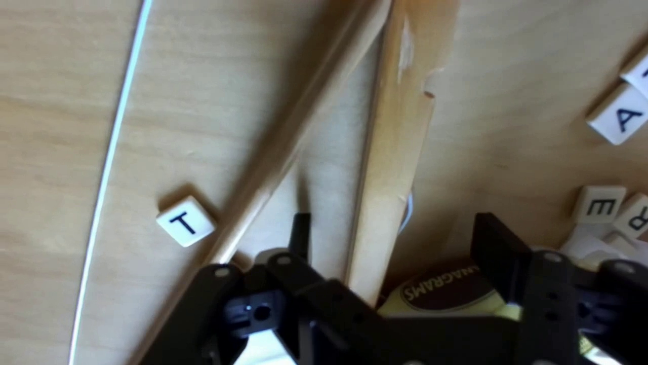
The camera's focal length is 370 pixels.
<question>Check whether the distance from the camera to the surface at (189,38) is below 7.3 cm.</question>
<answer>No</answer>
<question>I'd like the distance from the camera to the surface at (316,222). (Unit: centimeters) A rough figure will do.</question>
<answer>17 cm, roughly.</answer>
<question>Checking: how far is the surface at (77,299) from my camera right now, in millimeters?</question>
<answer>Maybe 184 mm.</answer>
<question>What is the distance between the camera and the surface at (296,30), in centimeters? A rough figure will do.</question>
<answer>I'd estimate 12 cm.</answer>
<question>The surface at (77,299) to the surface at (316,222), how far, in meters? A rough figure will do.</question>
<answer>Straight line: 0.13 m.</answer>
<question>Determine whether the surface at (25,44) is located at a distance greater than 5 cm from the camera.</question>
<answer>Yes</answer>
